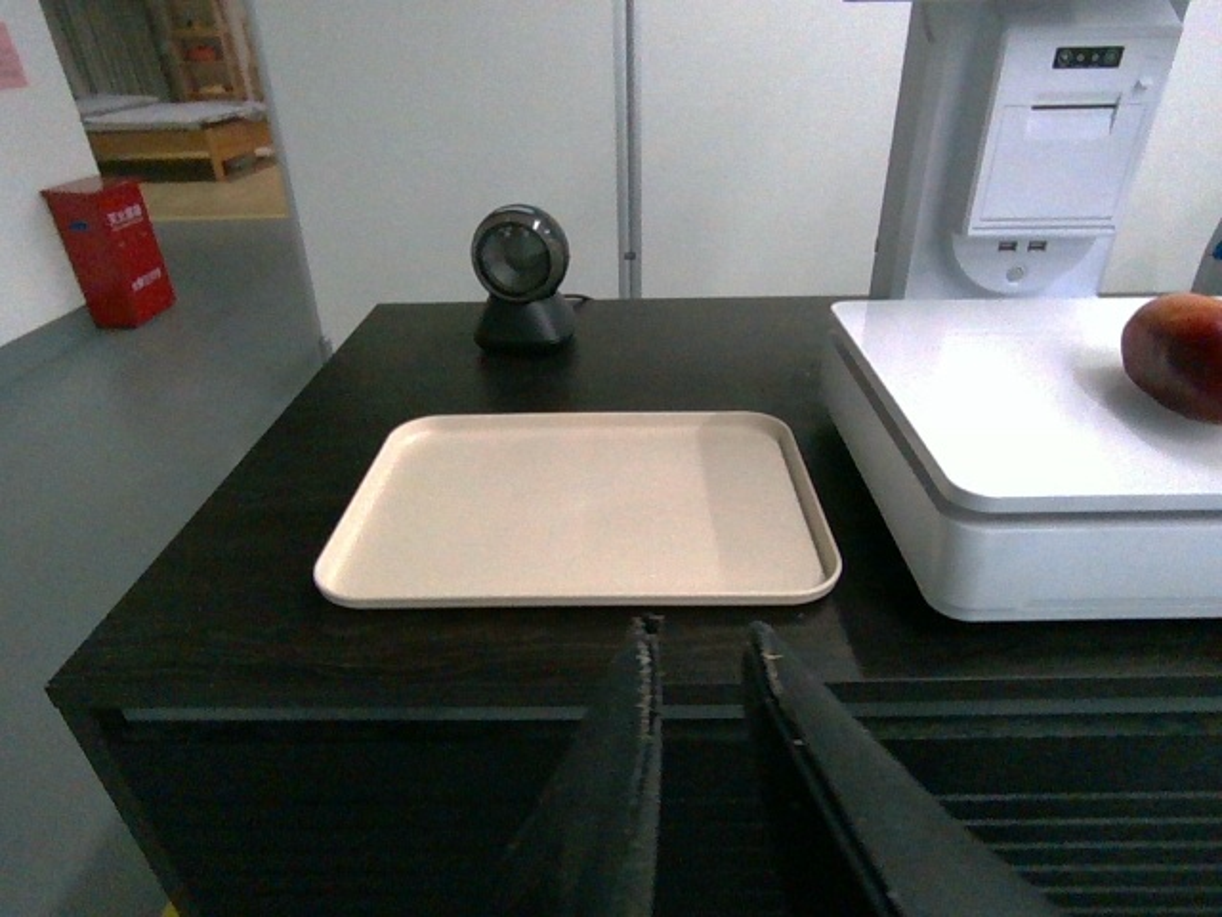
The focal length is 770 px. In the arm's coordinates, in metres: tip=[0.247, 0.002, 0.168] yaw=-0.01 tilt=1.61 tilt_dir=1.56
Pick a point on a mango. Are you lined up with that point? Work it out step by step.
Mango: pixel (1179, 352)
Going straight down, the gripper lands: below the image
Offset right in the image ≈ 0.280 m
Offset up in the image ≈ 0.303 m
Image right, in the arm's axes = (cos(yaw), sin(yaw)) = (cos(-0.01), sin(-0.01)) = (1.000, -0.010)
Image up, in the arm's axes = (-sin(yaw), cos(yaw)) = (0.010, 1.000)
Move = offset right · image right + offset up · image up = 0.280 · (1.000, -0.010) + 0.303 · (0.010, 1.000) = (0.283, 0.300) m
Goal = tip + move = (0.247, 0.002) + (0.283, 0.300) = (0.530, 0.302) m
Distance to move = √(0.283² + 0.300²) = 0.412 m
Lined up (within 0.02 m)? 0.412 ≥ 0.02, so no
